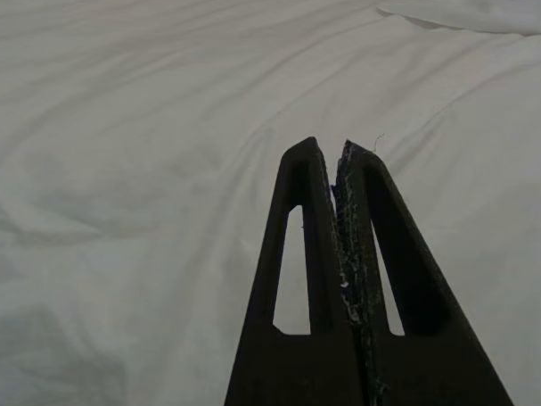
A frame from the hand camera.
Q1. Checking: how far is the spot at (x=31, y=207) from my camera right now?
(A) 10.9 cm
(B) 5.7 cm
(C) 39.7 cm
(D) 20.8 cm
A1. C

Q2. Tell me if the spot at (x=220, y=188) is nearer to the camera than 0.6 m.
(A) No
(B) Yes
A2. B

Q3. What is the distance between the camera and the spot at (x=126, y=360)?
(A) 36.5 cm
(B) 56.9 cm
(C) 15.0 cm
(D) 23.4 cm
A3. A

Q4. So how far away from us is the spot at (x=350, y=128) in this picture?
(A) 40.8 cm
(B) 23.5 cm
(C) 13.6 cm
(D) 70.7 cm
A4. A

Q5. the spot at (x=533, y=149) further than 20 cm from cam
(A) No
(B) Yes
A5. B

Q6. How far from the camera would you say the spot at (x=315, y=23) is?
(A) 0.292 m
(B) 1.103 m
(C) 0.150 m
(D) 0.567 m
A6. D

